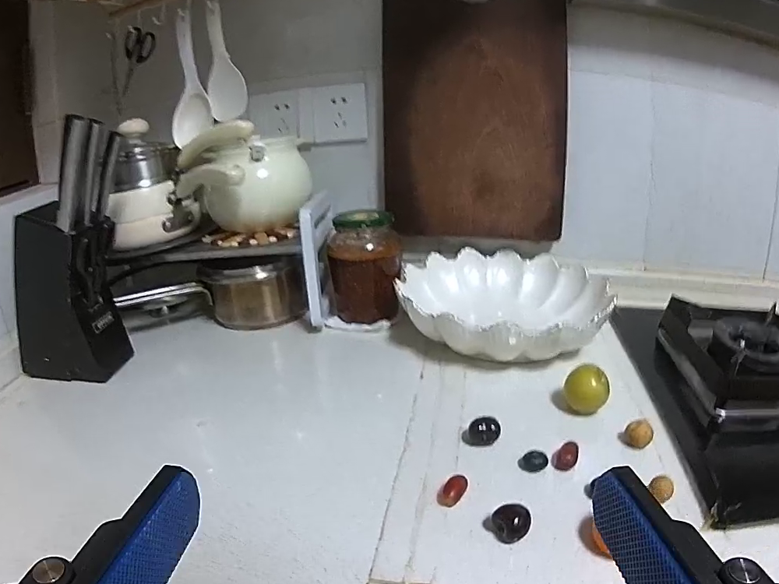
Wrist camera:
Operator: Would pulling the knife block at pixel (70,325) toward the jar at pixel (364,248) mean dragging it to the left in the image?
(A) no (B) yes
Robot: (A) no
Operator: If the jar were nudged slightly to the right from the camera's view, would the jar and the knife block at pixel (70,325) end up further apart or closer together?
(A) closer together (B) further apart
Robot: (B) further apart
